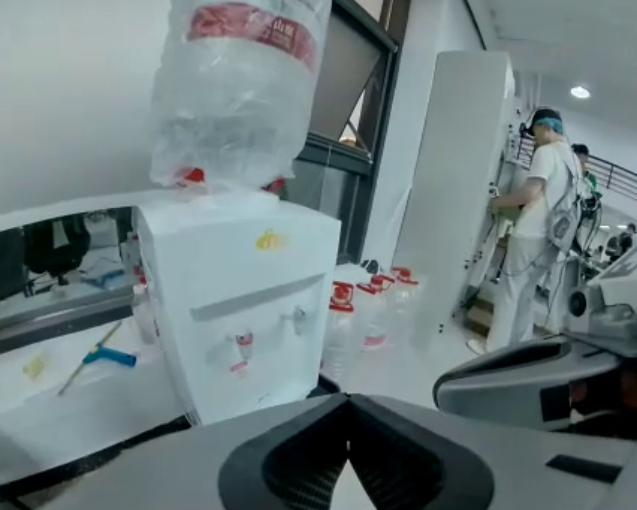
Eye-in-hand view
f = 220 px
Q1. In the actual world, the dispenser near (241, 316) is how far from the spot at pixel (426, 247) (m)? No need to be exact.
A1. 1.16m

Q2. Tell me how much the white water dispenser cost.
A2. I can't tell its price from the photo.

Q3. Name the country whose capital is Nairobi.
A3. Kenya

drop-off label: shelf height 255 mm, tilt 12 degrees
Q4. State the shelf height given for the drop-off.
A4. 255 mm

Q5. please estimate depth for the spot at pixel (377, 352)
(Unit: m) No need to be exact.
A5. 1.12m

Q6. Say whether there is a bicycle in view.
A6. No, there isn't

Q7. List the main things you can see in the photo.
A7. Water dispenser, water bottles, window, tall white cabinet, people, gripper

